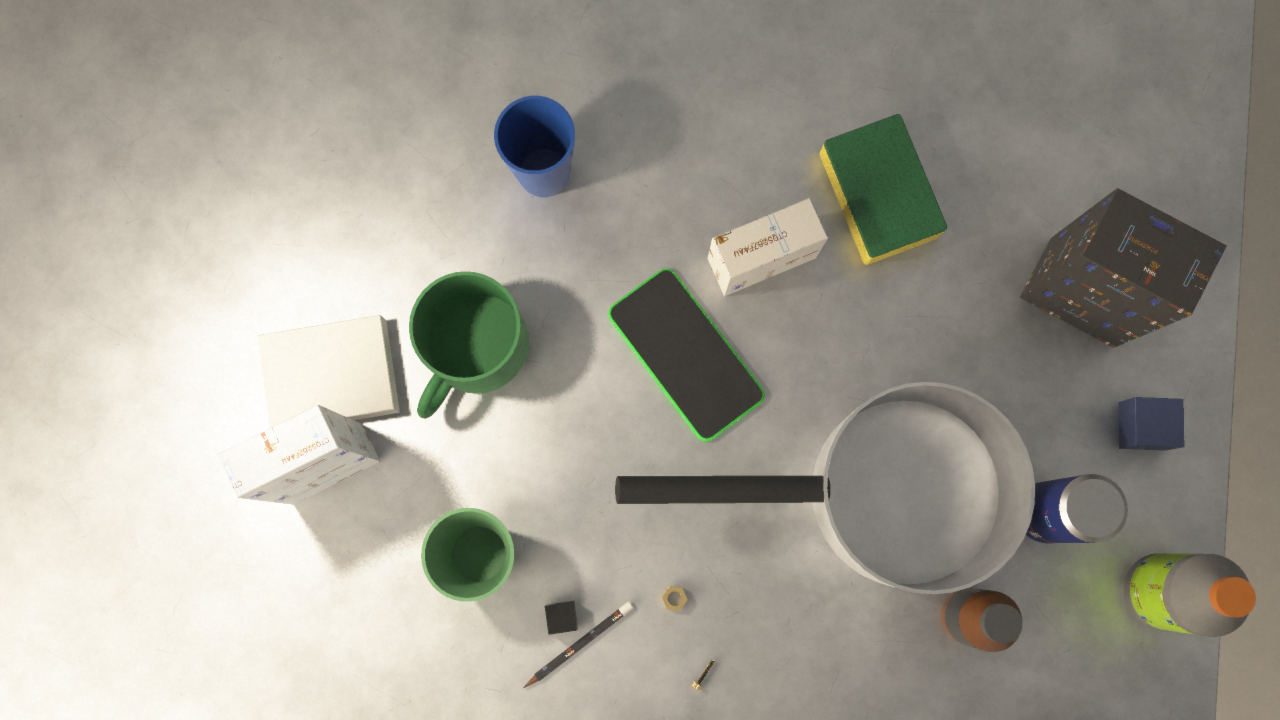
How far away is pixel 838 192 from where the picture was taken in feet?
3.98

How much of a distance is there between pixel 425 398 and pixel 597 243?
216 mm

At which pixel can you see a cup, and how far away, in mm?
(467, 554), 1179 mm

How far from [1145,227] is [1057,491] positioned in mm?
215

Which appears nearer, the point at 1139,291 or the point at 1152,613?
the point at 1139,291

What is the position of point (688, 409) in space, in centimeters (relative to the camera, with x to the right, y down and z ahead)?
(4.2, 4.3, 119.2)

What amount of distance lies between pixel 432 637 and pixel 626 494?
239mm

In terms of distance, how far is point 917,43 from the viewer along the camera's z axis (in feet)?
4.09

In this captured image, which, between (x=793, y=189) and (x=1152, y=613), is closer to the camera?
(x=1152, y=613)

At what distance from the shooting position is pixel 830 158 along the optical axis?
1195 mm

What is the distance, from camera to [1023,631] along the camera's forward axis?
3.853 ft

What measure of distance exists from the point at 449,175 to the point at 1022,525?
0.58 meters

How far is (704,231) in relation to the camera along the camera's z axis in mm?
1222

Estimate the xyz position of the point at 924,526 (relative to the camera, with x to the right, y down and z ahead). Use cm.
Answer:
(24.6, 14.4, 118.3)

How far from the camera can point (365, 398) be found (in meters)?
1.17

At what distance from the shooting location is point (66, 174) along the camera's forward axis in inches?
48.40

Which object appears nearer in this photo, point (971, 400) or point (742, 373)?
point (971, 400)

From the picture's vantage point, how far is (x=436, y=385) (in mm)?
1126
